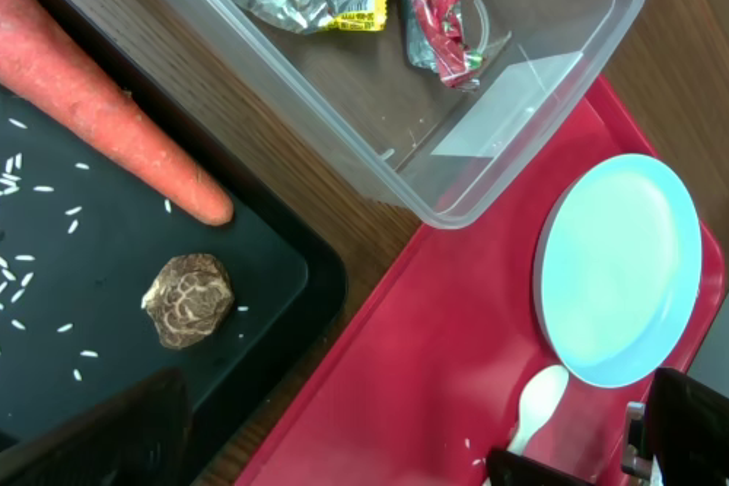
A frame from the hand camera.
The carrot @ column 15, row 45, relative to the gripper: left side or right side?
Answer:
Looks like left.
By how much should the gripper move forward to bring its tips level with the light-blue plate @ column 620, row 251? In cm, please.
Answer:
About 27.3 centimeters, forward only.
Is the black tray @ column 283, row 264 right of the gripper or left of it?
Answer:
Left, no doubt.
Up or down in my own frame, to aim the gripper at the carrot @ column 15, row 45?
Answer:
In the end effector's frame, pointing straight at the carrot @ column 15, row 45 requires the gripper to move up.
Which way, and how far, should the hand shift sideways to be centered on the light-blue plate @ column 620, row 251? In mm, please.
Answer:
That's 165 millimeters to the right.
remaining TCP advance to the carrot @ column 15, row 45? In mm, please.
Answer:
118 millimeters forward.
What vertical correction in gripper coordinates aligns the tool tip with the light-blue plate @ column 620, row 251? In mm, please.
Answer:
You'd move 121 millimeters down.
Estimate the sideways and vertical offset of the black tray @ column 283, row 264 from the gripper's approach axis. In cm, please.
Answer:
The gripper should go 7.8 centimeters to the left and 6.5 centimeters down.
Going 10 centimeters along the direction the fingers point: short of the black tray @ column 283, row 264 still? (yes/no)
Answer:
yes
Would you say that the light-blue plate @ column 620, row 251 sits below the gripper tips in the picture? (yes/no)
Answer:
No.
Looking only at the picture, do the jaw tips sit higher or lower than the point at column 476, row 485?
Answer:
In the picture, the jaw tips appear higher than the point at column 476, row 485.
